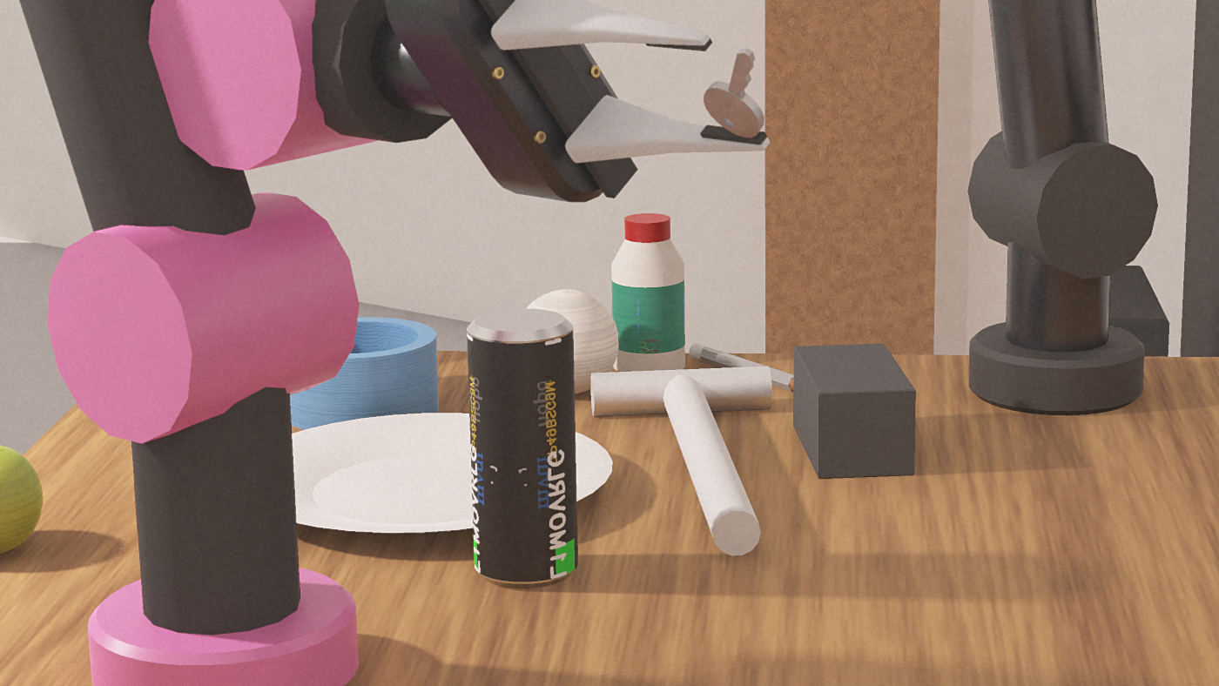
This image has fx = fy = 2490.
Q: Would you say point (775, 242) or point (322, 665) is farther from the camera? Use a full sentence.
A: As for point (775, 242) and point (322, 665), the farther away is point (775, 242).
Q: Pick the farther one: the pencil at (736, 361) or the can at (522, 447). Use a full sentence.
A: Seen from the camera, of the pencil at (736, 361) and the can at (522, 447) the further one is the pencil.
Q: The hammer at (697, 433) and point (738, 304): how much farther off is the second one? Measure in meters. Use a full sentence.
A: Point (738, 304) is more remote from the camera than the hammer at (697, 433) by 3.55 m.
